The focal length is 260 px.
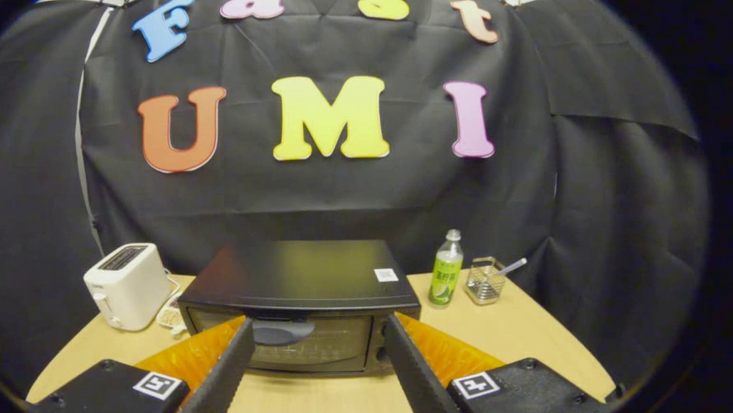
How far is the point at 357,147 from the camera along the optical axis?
0.779m

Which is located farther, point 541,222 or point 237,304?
point 541,222

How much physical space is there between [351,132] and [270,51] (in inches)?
16.28

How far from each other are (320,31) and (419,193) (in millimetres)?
705

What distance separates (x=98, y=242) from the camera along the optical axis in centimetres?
54.8

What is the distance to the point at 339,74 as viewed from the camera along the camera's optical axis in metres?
0.728

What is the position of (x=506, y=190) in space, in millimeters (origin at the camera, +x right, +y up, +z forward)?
(538, 76, 901)

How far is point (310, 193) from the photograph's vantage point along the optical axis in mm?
768

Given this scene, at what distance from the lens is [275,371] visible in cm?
33.0

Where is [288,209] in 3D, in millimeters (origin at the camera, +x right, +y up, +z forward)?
(-229, -10, 757)

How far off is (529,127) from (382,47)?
26.46 inches

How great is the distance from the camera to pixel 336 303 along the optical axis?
30.7cm

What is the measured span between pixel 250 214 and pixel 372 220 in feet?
1.224

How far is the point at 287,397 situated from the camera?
296 millimetres

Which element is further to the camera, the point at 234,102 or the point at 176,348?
the point at 234,102

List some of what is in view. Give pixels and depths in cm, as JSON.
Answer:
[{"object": "toaster oven", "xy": [299, 304], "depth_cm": 29.7}]

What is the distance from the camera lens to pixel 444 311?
56.4 cm

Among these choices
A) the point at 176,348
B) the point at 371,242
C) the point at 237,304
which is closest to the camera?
the point at 176,348
